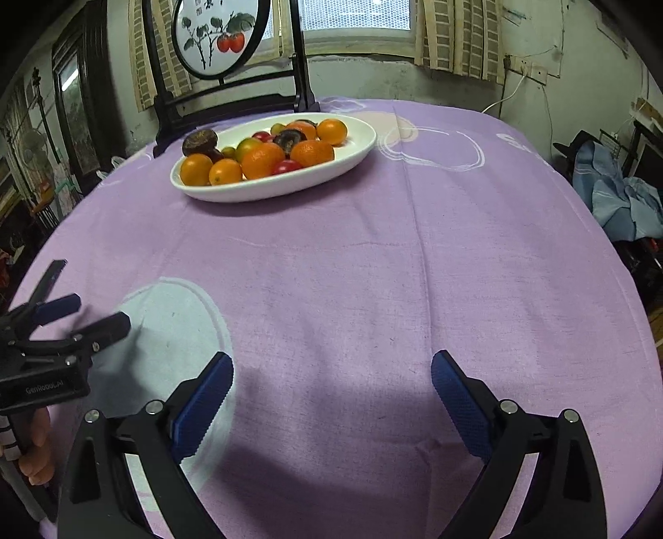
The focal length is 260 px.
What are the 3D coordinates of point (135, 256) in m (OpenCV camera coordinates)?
(-0.200, -0.027, 0.201)

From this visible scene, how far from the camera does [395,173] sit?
9.78 inches

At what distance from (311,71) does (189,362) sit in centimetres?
111.6

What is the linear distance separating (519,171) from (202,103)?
1330 millimetres

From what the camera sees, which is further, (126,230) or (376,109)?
(376,109)

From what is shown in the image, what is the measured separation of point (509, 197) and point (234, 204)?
0.943 feet

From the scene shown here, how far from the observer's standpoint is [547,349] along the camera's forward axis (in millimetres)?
114

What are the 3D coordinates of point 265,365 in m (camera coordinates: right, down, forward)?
(-0.037, 0.045, 0.132)

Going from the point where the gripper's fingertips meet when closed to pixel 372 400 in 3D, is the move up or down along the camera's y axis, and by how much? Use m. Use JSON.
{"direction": "down", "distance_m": 0.022}

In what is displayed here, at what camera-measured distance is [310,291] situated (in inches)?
6.39

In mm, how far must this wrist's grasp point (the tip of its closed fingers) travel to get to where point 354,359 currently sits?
12

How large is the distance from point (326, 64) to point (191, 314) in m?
1.074

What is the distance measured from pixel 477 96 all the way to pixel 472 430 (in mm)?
1161

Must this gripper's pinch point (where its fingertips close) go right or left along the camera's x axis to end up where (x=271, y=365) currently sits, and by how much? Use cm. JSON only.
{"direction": "left", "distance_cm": 3.5}

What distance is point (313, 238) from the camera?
194 mm

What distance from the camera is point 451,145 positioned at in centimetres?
28.8

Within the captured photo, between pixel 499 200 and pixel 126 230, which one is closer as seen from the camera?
pixel 499 200

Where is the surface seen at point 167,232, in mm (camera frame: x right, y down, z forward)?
(-169, -51, 217)

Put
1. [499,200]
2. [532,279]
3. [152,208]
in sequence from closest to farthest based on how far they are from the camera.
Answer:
[532,279] < [499,200] < [152,208]

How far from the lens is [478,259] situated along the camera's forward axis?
0.166m

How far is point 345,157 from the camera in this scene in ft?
0.676

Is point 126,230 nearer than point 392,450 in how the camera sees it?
No

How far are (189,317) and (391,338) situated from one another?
13.1cm

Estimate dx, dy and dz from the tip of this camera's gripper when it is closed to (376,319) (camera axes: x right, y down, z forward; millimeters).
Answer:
(24, -16, 17)

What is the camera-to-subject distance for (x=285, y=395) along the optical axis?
0.121m

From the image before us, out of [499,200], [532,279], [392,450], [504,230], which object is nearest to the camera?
[392,450]

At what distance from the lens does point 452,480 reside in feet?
0.275
